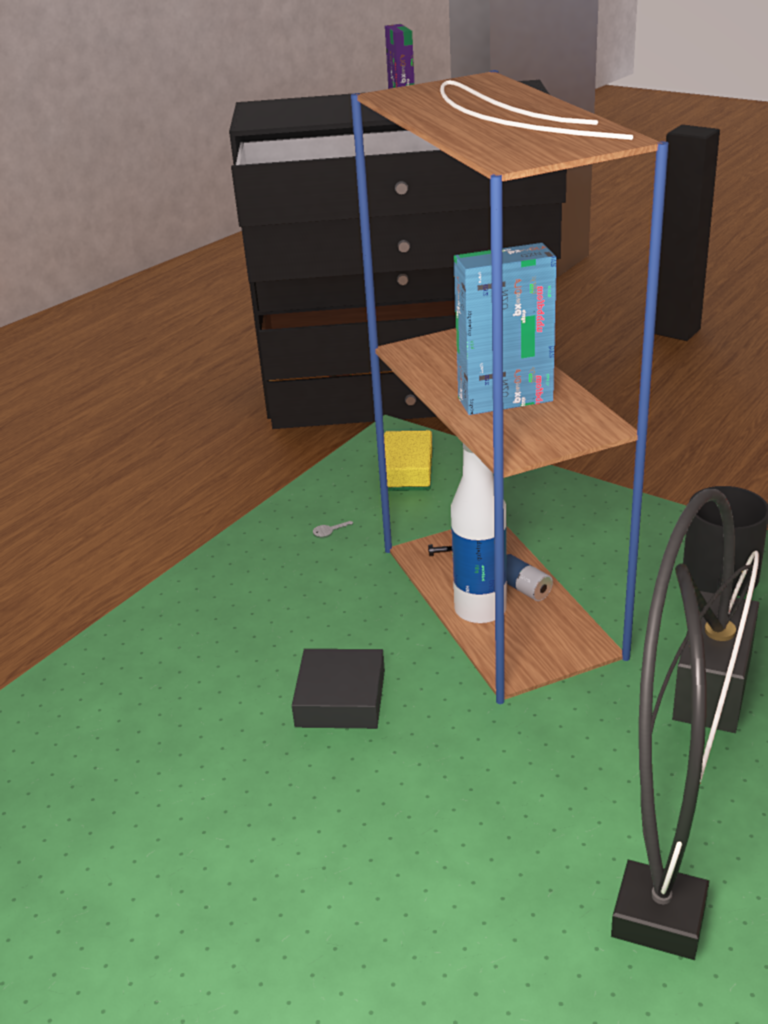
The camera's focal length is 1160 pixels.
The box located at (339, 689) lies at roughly 1.19 m from the camera.
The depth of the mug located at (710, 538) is 1.30 m.
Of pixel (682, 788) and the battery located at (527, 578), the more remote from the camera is the battery located at (527, 578).
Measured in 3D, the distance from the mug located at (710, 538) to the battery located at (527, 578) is 0.21 m.
